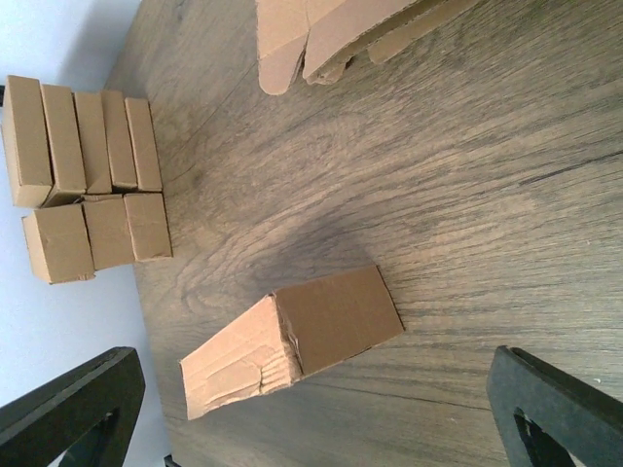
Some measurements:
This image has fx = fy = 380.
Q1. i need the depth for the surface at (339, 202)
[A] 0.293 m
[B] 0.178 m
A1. [A] 0.293 m

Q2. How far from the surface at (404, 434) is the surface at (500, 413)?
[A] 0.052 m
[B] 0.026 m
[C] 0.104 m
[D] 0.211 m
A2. [D] 0.211 m

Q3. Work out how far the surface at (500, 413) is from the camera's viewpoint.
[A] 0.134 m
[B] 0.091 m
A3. [B] 0.091 m

